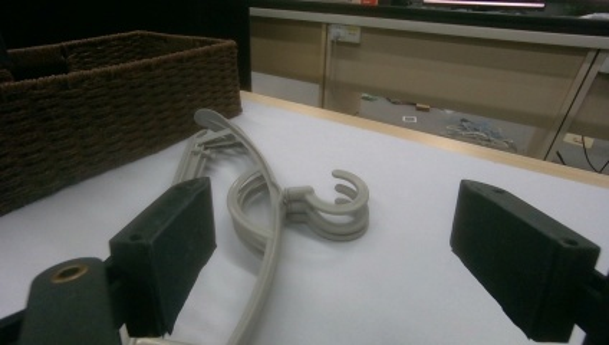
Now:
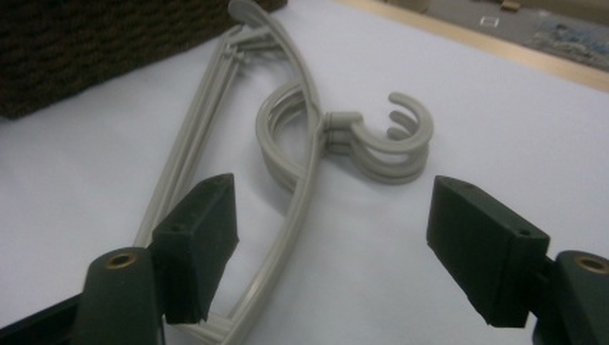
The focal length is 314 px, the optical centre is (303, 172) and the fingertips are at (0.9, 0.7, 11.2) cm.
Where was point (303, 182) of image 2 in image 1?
[272, 241]
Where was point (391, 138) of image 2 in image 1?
[338, 204]
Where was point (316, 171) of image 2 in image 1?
[281, 237]
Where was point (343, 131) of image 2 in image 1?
[300, 202]
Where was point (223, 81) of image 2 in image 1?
[194, 173]
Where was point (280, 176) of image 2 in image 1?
[251, 240]
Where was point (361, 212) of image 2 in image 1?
[322, 265]
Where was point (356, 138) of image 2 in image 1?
[311, 206]
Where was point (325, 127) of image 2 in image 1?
[284, 199]
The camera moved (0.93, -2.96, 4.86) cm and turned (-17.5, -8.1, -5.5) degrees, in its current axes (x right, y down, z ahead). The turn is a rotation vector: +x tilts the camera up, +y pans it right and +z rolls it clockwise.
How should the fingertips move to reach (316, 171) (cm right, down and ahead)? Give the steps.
In image 1: (281, 237)
Lens distortion: small
Corrected for the turn = (281, 237) rotated by (17.5, 8.1, 5.5) degrees = (324, 140)
Parallax in y = 140 - 171 = -31 px
Pixels from centre = 140 - 172 = -32 px
Depth = (focal length · move down - pixels from centre · move ahead) / parallax = (314 · (-2.96) - (-32) · 4.86) / (-31) = (-929.44 - (-155.52)) / (-31) = -773.92 / (-31) = 25.0 cm
Right of the camera = (x - centre x) · depth / focal length = (316 - 303) · 25.0 / 314 = 1.0 cm
Down from the camera = (y - centre y) · depth / focal length = (171 - 172) · 25.0 / 314 = -0.1 cm
From the fingertips = (right, down, depth) - fingertips = (1.0, -0.1, 25.0) - (0.9, 0.7, 11.2) = (0.1, -0.8, 13.8) cm
Would the fingertips close on that exact spot? no
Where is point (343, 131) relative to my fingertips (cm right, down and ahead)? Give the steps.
In image 1: (300, 202)
Lens distortion: small
Corrected for the turn = (300, 202) rotated by (17.5, 8.1, 5.5) degrees = (347, 107)
Parallax in y = 107 - 131 = -24 px
Pixels from centre = 107 - 172 = -65 px
Depth = (focal length · move down - pixels from centre · move ahead) / parallax = (314 · (-2.96) - (-65) · 4.86) / (-24) = (-929.44 - (-315.9)) / (-24) = -613.54 / (-24) = 25.6 cm
Right of the camera = (x - centre x) · depth / focal length = (343 - 303) · 25.6 / 314 = 3.3 cm
Down from the camera = (y - centre y) · depth / focal length = (131 - 172) · 25.6 / 314 = -3.3 cm
From the fingertips = (right, down, depth) - fingertips = (3.3, -3.3, 25.6) - (0.9, 0.7, 11.2) = (2.4, -4.0, 14.4) cm
Would the fingertips close on that exact spot? no
